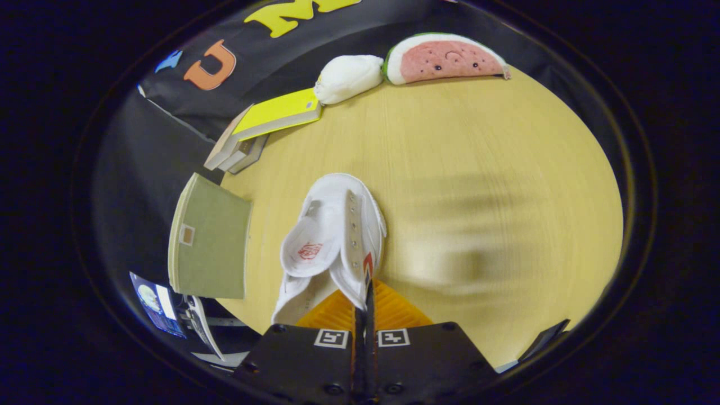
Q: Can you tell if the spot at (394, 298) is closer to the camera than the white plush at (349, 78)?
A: yes
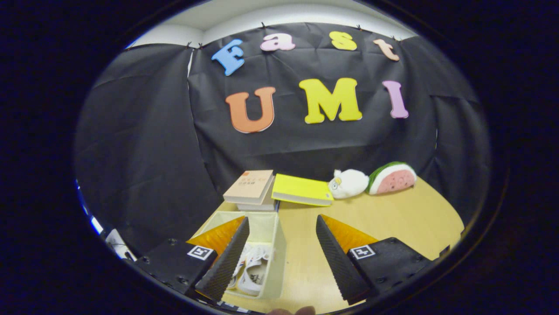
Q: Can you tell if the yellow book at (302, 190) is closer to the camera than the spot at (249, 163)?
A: yes
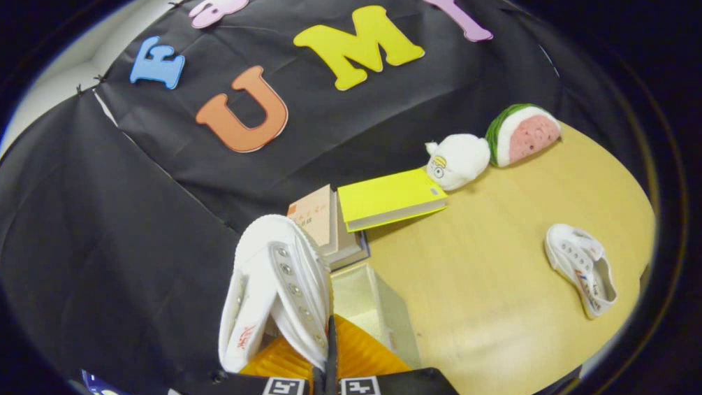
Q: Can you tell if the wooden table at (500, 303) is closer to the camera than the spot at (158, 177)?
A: yes
